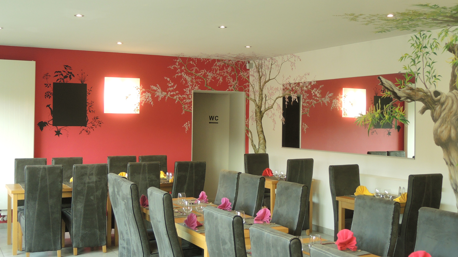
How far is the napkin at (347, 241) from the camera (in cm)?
381.9
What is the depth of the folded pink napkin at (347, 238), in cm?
381.9
